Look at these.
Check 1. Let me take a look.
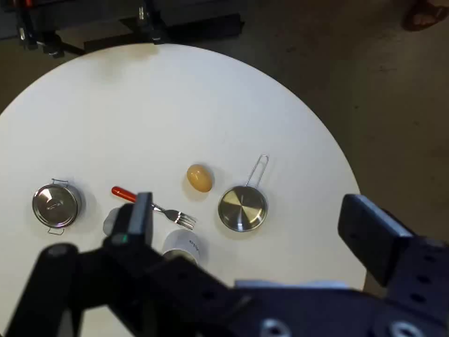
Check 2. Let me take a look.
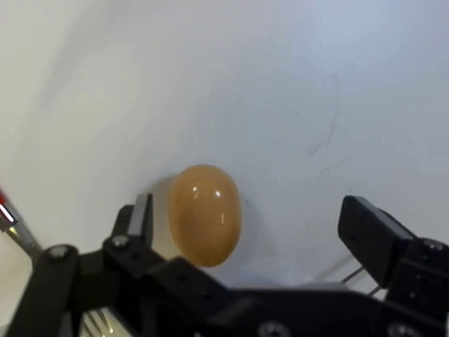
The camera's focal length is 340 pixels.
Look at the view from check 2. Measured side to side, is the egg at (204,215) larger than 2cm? yep
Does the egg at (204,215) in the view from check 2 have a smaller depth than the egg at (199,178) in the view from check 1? yep
